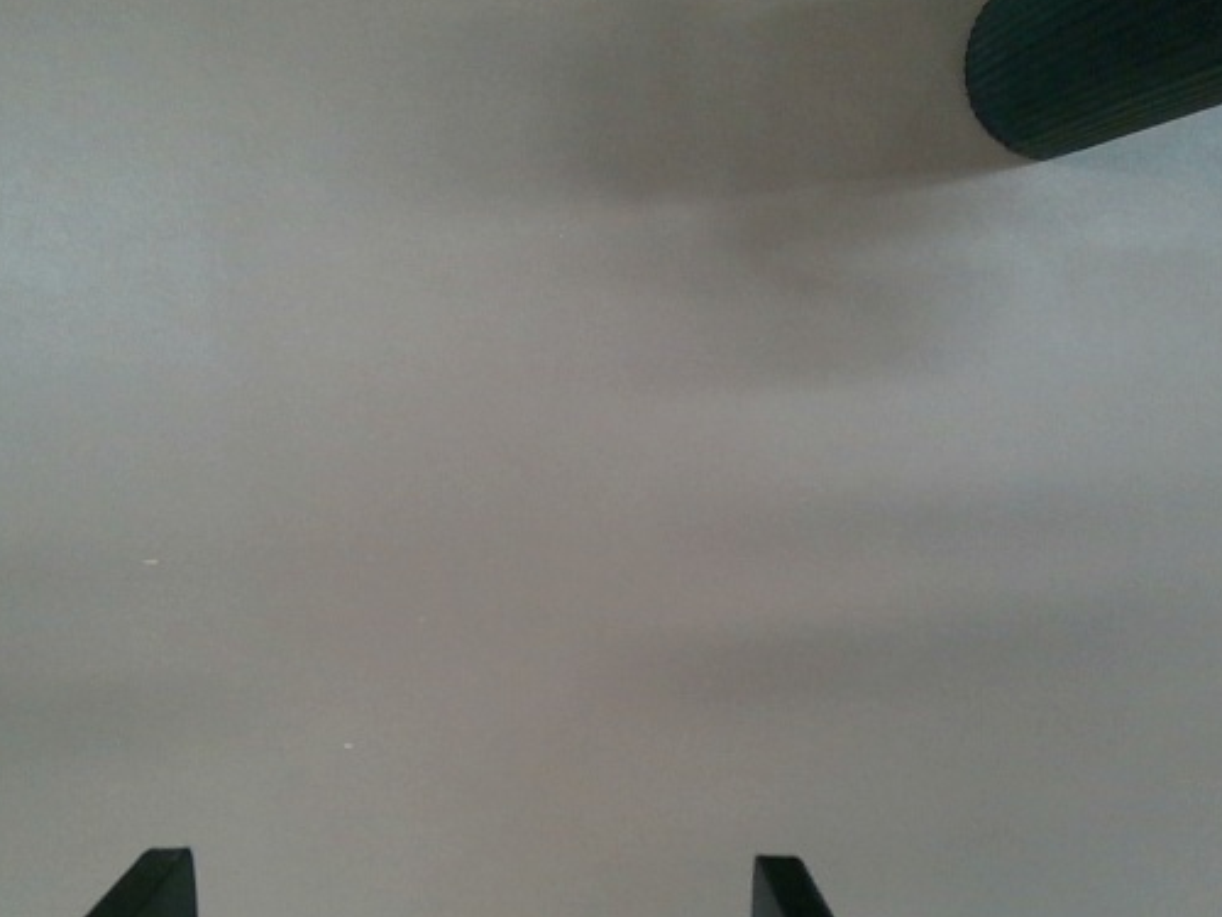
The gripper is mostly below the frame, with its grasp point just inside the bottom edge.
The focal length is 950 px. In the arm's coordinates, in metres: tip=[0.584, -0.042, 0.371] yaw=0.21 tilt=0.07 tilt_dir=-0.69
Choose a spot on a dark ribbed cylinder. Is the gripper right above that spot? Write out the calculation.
Dark ribbed cylinder: at (1152, 40)
Spot straight below the gripper: (490, 528)
Gap right in the picture: about 0.265 m
Gap up in the picture: about 0.213 m
Picture right, in the arm's axes = (cos(yaw), sin(yaw)) = (cos(0.21), sin(0.21)) = (0.978, 0.208)
Picture up, in the arm's axes = (-sin(yaw), cos(yaw)) = (-0.208, 0.978)
Move = gap right * picture right + gap up * picture up = 0.265 * (0.978, 0.208) + 0.213 * (-0.208, 0.978) = (0.215, 0.263) m
Goal = tip + move = (0.584, -0.042) + (0.215, 0.263) = (0.799, 0.221) m
Length of the move = sqrt(0.215^2 + 0.263^2) = 0.340 m
Lined up (within 0.02 m)? 0.340 >= 0.02, so no
